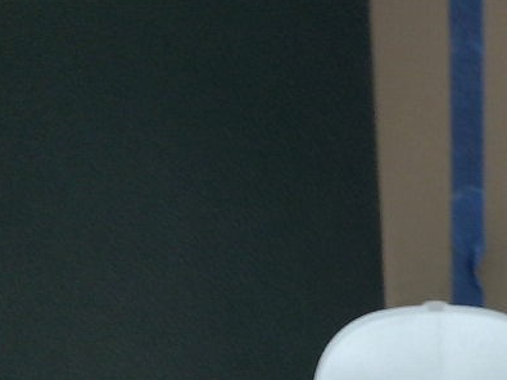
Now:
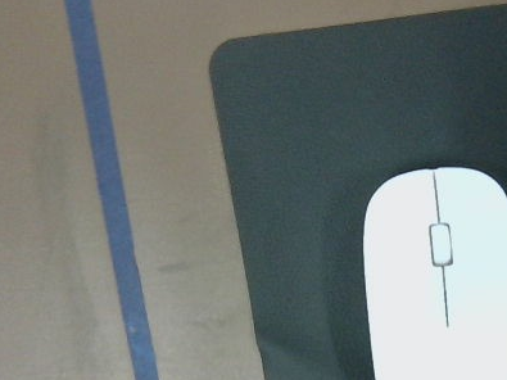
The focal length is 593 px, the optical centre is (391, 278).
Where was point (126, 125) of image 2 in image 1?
out of view
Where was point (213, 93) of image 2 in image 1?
out of view
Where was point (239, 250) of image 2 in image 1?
out of view
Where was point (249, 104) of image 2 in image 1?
out of view
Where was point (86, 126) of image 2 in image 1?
out of view
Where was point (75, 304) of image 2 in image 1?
out of view
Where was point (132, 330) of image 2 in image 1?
out of view
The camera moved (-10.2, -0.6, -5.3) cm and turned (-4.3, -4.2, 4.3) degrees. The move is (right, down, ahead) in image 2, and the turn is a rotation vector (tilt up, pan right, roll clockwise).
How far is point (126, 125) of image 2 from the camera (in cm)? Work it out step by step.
Match in image 1: out of view, so can't triangulate
Depth: about 22.8 cm
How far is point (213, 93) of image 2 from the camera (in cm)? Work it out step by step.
Match in image 1: out of view, so can't triangulate
Depth: about 22.5 cm
